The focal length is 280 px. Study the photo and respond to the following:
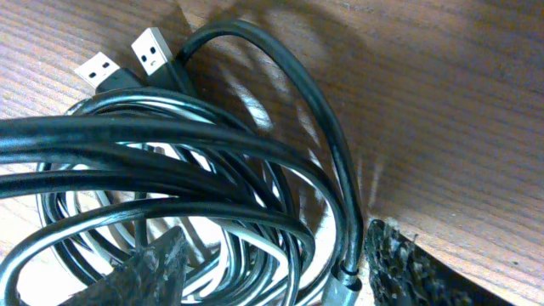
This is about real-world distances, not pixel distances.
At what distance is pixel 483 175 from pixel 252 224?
0.079m

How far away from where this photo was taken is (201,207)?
0.077 metres

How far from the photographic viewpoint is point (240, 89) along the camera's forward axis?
100 mm

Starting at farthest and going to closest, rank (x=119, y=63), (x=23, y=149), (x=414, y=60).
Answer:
(x=119, y=63) > (x=414, y=60) > (x=23, y=149)

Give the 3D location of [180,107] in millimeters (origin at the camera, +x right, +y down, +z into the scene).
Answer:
(-29, -14, 89)

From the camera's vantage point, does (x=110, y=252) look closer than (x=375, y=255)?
No

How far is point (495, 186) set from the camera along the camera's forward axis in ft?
0.300

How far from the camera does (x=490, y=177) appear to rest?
91 mm

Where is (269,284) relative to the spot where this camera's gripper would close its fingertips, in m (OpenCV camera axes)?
(0.000, 0.018, 0.014)

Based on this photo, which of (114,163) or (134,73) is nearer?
(114,163)

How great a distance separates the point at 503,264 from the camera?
9.9 cm

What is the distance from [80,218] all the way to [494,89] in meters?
0.125

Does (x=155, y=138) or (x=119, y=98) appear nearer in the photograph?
(x=155, y=138)

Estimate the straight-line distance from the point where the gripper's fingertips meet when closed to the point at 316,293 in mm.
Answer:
35

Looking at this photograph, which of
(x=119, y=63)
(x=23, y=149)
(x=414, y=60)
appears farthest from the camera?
(x=119, y=63)

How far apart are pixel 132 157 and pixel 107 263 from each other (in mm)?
88

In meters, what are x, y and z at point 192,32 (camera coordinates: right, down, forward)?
(-0.027, -0.042, 0.097)

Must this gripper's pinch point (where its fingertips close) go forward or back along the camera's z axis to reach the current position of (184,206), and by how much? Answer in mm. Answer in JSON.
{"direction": "back", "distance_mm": 19}

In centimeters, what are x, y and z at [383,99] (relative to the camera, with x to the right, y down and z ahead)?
(3.8, -1.7, 9.1)

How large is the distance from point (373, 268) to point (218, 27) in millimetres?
91

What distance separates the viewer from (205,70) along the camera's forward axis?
0.100 metres

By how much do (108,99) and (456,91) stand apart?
11.1 cm

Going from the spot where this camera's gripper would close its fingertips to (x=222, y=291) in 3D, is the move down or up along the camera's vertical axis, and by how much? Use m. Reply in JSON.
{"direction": "down", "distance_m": 0.023}

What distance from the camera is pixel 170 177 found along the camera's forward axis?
0.072m

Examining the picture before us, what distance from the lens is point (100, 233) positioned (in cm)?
12.7

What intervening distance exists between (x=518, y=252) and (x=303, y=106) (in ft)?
0.301

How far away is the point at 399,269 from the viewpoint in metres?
0.072
